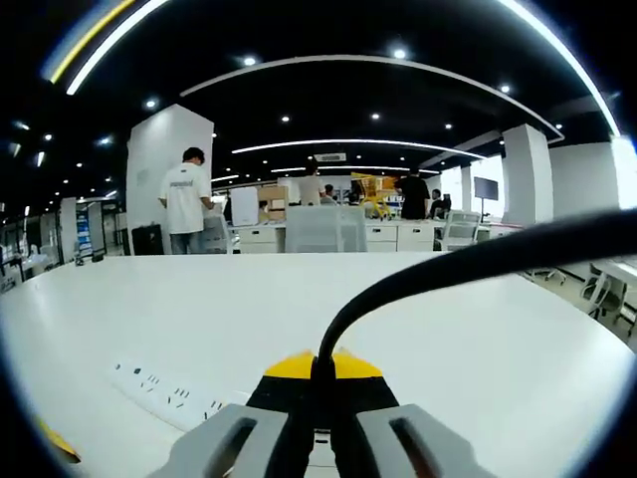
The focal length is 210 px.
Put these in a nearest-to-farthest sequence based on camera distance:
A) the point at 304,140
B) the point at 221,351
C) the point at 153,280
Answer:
the point at 221,351 → the point at 153,280 → the point at 304,140

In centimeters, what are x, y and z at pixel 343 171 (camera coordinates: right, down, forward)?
(55.2, -203.6, 497.0)

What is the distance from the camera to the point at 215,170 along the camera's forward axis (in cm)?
466.9

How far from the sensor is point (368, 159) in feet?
16.031

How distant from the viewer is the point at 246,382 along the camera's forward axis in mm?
159

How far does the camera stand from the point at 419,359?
18.0 cm

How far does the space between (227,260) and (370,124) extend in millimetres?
4435

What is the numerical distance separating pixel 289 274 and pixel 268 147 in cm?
492.5

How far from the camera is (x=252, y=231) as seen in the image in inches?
79.07

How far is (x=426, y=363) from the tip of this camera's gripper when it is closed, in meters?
0.119

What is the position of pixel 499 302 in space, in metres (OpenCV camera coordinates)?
(0.313, 0.086, 0.266)

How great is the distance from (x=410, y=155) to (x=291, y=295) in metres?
5.748

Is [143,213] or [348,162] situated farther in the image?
[348,162]

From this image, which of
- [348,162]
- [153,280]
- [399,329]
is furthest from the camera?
[348,162]

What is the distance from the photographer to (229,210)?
106.88 inches

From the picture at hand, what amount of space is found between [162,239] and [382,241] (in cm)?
257.4

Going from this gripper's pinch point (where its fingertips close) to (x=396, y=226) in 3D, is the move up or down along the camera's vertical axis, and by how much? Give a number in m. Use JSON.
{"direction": "up", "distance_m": 0.313}

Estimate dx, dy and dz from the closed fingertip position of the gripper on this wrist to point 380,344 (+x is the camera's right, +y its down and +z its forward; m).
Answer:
(0.056, 0.048, 0.090)

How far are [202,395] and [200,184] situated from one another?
210.2 cm

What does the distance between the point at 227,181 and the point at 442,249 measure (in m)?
5.010

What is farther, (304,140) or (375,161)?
(375,161)

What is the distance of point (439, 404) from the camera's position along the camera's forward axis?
4.67 inches

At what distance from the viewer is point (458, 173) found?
187.38 inches

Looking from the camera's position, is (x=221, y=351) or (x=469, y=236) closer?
(x=221, y=351)

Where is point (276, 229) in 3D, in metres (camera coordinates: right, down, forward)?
(-0.453, -0.236, 2.051)

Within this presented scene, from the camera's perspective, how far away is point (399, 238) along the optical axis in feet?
6.368

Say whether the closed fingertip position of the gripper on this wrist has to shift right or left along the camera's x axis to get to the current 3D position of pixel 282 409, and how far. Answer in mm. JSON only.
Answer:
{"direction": "left", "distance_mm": 26}
